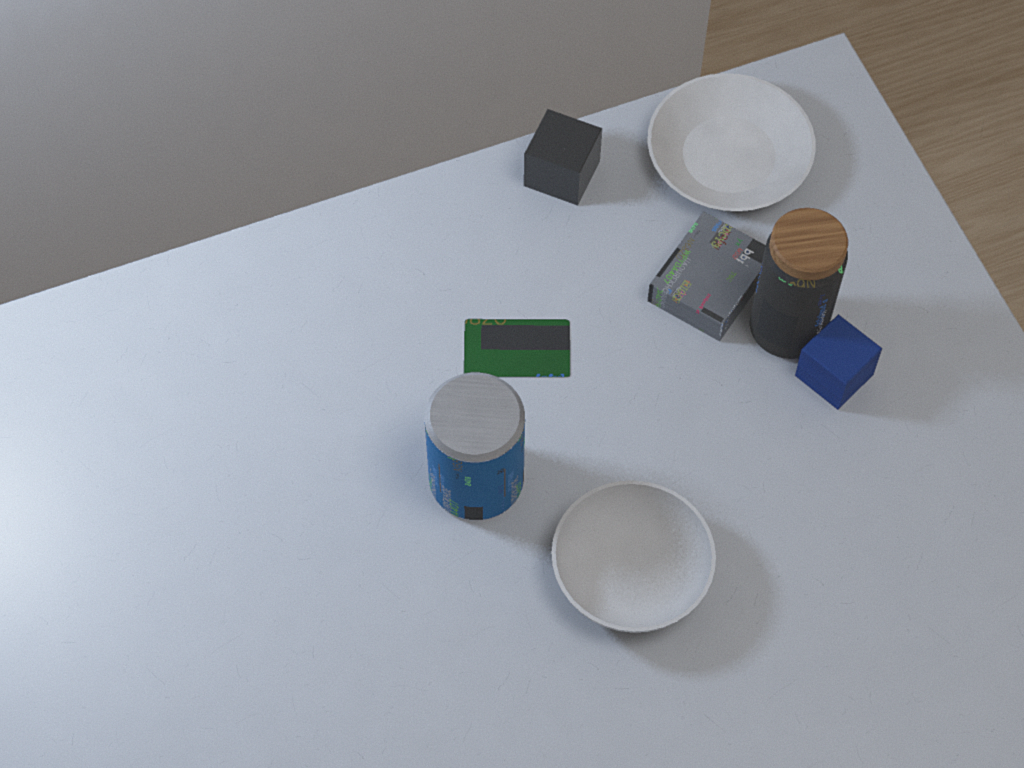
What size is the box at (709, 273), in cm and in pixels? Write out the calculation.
True size ≈ 9.0 cm
Opposite edges: (683, 321), (735, 229)
Size in pixels = √((735 − 683)² + (321 − 229)²) = 106 px
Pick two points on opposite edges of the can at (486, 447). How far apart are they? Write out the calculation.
True size ≈ 7.2 cm
Opposite edges: (426, 447), (524, 447)
Size in pixels = 524 − 426 = 98 px
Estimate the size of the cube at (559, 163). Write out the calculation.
True size ≈ 6.7 cm
Opposite edges: (548, 194), (575, 119)
Size in pixels = √((575 − 548)² + (194 − 119)²) = 80 px
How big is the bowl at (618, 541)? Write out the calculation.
True size ≈ 12.0 cm
Opposite edges: (577, 500), (689, 612)
Size in pixels = √((689 − 577)² + (612 − 500)²) = 158 px
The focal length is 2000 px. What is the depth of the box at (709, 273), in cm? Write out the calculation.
Depth = focal length × true size / size in pixels = 2000 × 9.0 / 106 = 169.8 cm
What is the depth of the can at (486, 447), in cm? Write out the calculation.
Depth = focal length × true size / size in pixels = 2000 × 7.2 / 98 = 146.9 cm
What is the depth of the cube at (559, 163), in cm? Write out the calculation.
Depth = focal length × true size / size in pixels = 2000 × 6.7 / 80 = 167.5 cm
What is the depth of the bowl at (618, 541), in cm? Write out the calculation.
Depth = focal length × true size / size in pixels = 2000 × 12.0 / 158 = 151.9 cm
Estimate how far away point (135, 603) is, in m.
1.507
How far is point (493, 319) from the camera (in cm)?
162.7
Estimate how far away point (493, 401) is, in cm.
146.7
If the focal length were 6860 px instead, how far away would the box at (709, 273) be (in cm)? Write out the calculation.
Depth = focal length × true size / size in pixels = 6860 × 9.0 / 106 = 582.5 cm
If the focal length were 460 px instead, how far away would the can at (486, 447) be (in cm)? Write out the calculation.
Depth = focal length × true size / size in pixels = 460 × 7.2 / 98 = 33.8 cm
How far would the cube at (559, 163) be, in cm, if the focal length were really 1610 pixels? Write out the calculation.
Depth = focal length × true size / size in pixels = 1610 × 6.7 / 80 = 134.8 cm
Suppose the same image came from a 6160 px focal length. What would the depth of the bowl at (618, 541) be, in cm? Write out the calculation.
Depth = focal length × true size / size in pixels = 6160 × 12.0 / 158 = 467.8 cm
